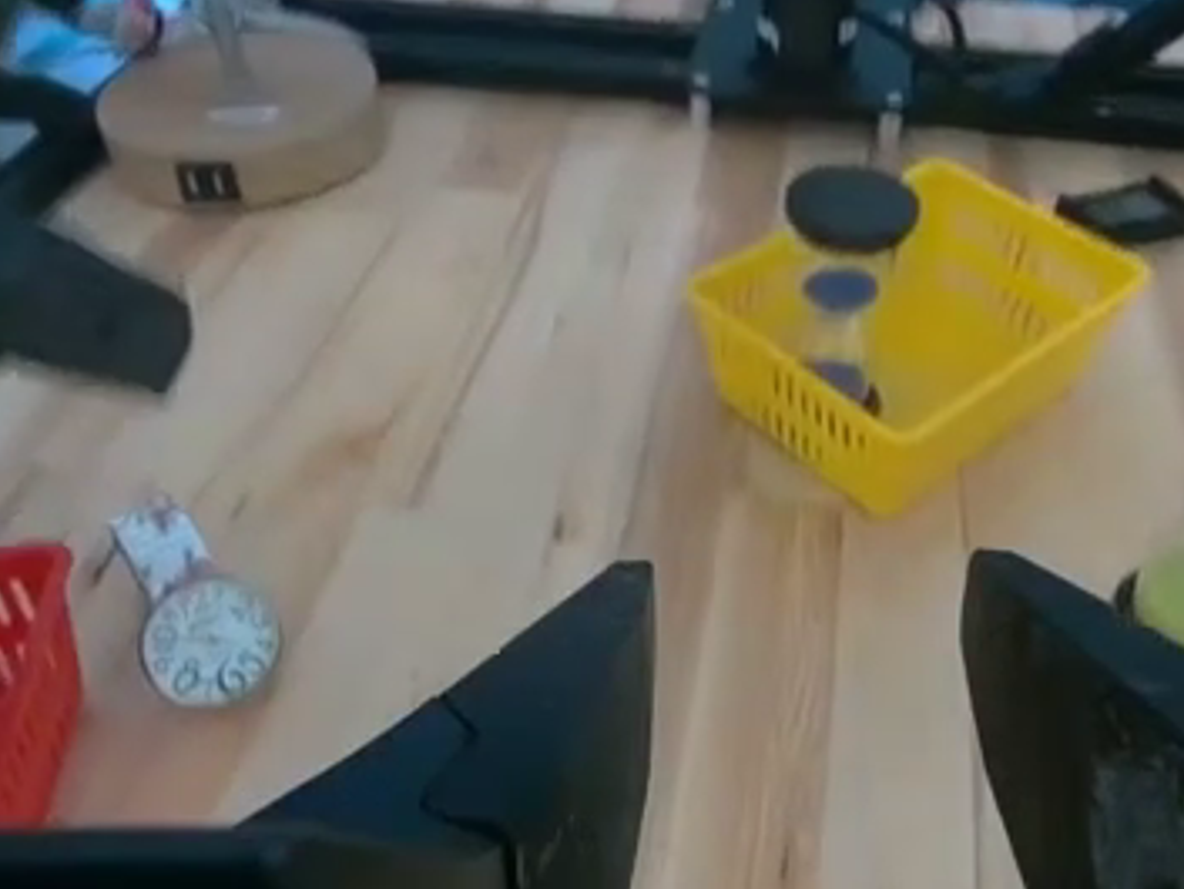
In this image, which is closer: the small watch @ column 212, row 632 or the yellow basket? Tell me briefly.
The small watch.
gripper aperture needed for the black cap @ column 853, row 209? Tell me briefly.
4.5 cm or so.
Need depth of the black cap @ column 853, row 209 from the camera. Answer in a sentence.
The camera is 37.0 cm from the black cap @ column 853, row 209.
